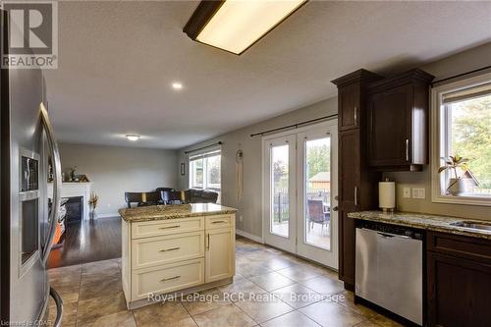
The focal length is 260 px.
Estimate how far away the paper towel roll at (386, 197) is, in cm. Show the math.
Edges: (387, 180), (387, 211)
True size ≈ 31.6 cm
Size in the image = 211 − 180 = 31 px
Depth = focal length × true size / size in the image = 260 × 31.6 / 31 = 265.0 cm
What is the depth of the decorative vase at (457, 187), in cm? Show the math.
Edges: (446, 189), (466, 189)
True size ≈ 18.0 cm
Size in the image = 466 − 446 = 20 px
Depth = focal length × true size / size in the image = 260 × 18.0 / 20 = 234.0 cm
